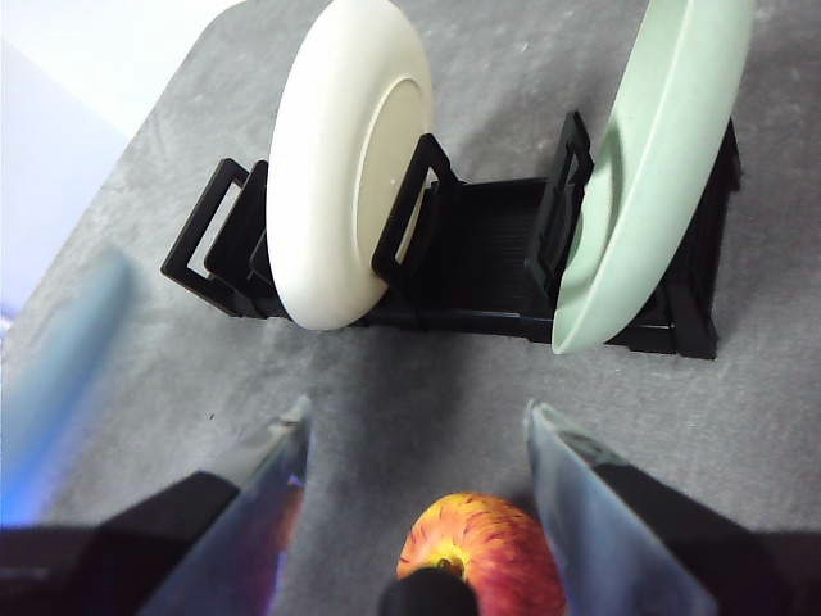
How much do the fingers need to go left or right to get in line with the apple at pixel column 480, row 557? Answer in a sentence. Laterally, the apple at pixel column 480, row 557 lies away from the gripper tips by 2.5 cm right.
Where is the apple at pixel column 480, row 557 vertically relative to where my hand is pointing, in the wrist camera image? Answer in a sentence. In the end effector frame, the vertical misalignment between the approach axis and the apple at pixel column 480, row 557 is 11.2 cm down.
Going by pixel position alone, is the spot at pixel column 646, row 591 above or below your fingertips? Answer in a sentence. The spot at pixel column 646, row 591 appears below the fingertips in the photo.
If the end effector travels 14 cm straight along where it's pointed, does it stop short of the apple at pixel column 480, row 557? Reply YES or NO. NO
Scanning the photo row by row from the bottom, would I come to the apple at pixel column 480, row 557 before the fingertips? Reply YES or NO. YES.
